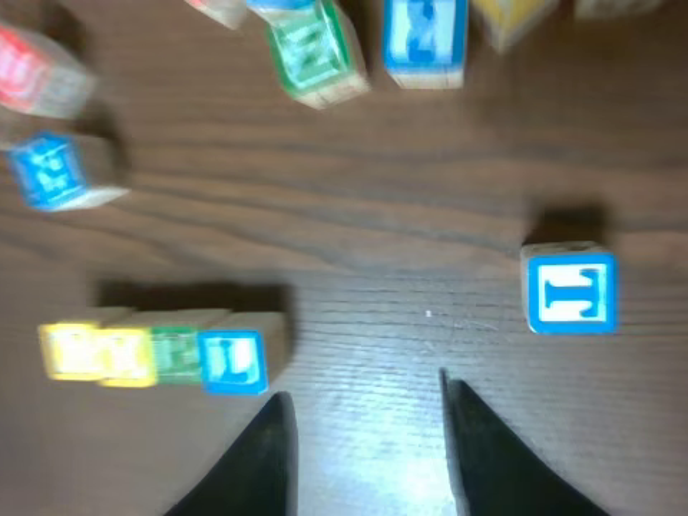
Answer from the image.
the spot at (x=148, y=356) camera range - 0.228 meters
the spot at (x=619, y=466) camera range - 0.205 meters
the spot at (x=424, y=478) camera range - 0.232 meters
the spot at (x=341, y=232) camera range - 0.223 meters
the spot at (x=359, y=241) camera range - 0.221 meters
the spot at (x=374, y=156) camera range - 0.213 meters
